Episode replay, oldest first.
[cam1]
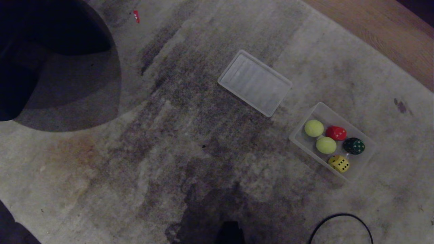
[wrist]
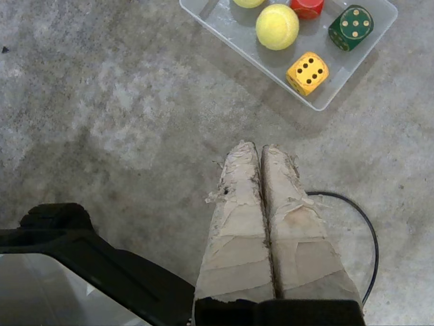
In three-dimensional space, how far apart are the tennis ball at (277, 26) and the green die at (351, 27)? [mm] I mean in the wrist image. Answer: Approximately 110 mm.
